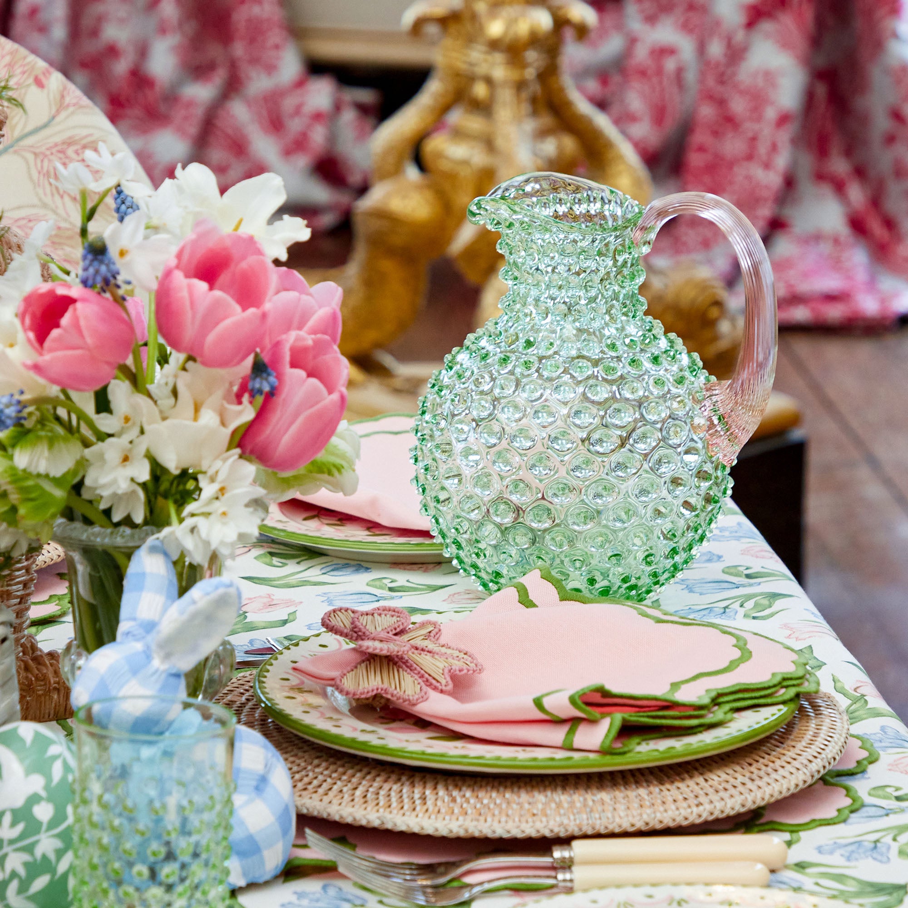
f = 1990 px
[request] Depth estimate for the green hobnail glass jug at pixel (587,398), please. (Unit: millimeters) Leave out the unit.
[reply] 1138
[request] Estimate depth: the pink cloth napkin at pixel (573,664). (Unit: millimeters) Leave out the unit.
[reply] 1044
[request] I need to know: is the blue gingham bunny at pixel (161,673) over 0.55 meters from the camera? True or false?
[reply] True.
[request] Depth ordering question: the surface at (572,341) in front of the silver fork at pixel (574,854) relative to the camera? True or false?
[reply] False.
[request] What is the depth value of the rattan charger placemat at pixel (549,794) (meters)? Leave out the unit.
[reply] 0.940
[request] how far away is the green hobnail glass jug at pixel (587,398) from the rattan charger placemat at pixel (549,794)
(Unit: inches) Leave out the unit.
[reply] 11.0
